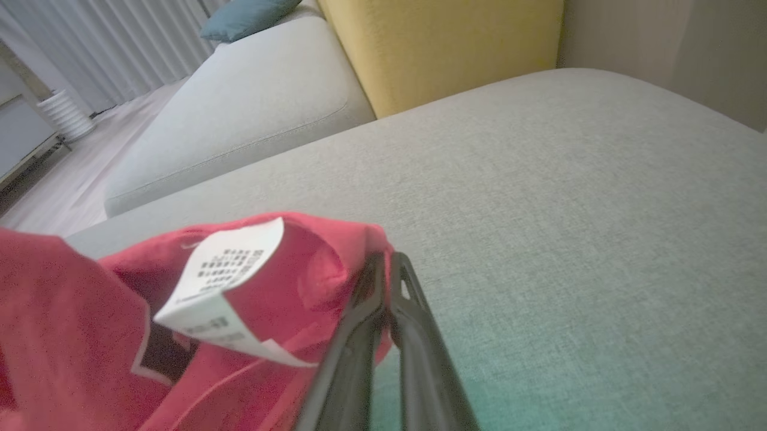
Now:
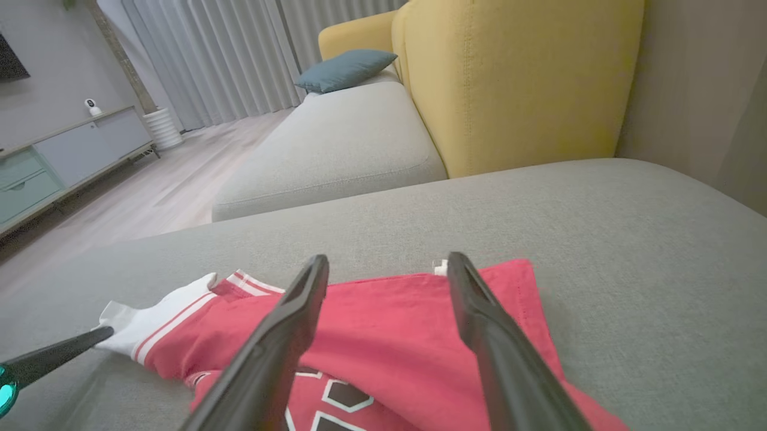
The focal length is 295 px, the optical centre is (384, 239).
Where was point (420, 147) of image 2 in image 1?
[338, 89]
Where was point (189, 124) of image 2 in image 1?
[99, 105]
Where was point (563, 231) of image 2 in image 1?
[493, 172]
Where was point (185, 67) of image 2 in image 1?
[75, 37]
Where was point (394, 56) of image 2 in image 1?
out of view
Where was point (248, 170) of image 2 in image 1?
[137, 150]
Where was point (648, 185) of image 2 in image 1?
[594, 96]
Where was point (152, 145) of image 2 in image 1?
[59, 137]
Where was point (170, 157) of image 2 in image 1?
[83, 147]
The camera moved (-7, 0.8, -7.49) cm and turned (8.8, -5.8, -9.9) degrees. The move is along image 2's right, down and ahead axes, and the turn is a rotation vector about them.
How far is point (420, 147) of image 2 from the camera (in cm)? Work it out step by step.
In image 1: (338, 89)
Lens distortion: small
Corrected for the turn = (338, 89) rotated by (-8.8, 5.8, 9.9) degrees = (391, 140)
Parallax in x = 391 − 420 = -29 px
Pixels from centre = 391 − 384 = 7 px
Depth = (focal length × move right − pixels from centre × move ahead) / parallax = (295 × (-7) − 7 × (-7.49)) / (-29) = (-2065 − (-52.43)) / (-29) = -2012.57 / (-29) = 69.4 cm
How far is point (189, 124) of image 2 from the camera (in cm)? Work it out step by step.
In image 1: (99, 105)
Lens distortion: too large to triangulate
Depth by eye ≈ 365.7 cm
